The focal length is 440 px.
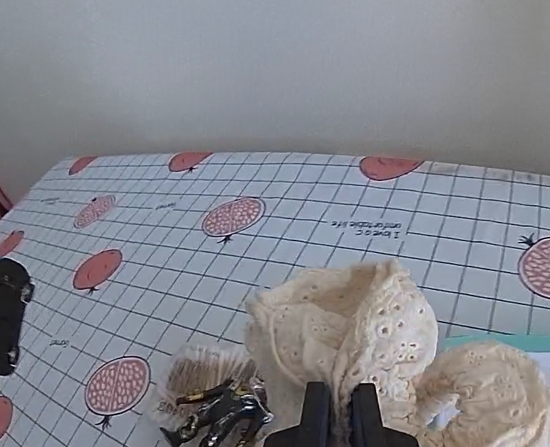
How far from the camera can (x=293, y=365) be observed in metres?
0.129

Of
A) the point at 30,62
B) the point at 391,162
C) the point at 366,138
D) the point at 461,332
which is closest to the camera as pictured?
the point at 461,332

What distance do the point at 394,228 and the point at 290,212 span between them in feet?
0.372

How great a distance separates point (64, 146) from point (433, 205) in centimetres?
89.5

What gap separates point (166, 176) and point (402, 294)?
0.520 metres

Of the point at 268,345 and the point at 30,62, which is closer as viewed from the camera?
the point at 268,345

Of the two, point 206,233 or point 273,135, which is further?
point 273,135

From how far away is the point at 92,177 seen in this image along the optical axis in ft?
2.309

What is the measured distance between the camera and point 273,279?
0.382 metres

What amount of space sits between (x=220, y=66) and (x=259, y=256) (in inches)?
12.25

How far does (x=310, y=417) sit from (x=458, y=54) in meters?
0.424

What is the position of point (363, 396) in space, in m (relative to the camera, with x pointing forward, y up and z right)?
(0.105, -0.045, 0.023)

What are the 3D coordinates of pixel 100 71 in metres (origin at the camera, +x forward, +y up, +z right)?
(0.716, 0.282, -0.323)

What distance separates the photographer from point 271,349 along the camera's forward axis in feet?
0.447

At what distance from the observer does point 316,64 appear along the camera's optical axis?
506 millimetres

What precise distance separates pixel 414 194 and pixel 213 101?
35.2cm

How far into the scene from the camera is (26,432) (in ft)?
1.105

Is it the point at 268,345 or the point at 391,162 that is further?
the point at 391,162

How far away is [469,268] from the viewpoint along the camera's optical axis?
1.063 feet

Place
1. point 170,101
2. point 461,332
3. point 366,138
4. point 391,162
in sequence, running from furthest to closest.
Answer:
point 170,101 > point 366,138 > point 391,162 > point 461,332

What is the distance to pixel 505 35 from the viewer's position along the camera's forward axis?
1.193 ft

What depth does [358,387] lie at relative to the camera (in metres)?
0.111

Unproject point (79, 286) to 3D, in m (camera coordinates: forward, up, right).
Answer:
(0.476, -0.068, -0.234)
